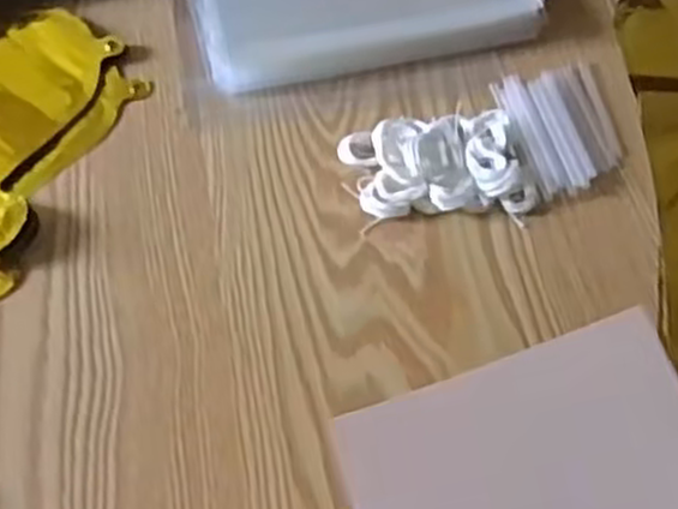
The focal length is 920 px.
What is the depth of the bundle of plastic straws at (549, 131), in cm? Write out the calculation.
Endpoints: (540, 72), (585, 191)
Physical span ≈ 7.6 cm
Span in pixels = √((585 − 540)² + (191 − 72)²) = 127 px
Depth = focal length × physical span / span in pixels = 920 × 7.6 / 127 = 55.1 cm
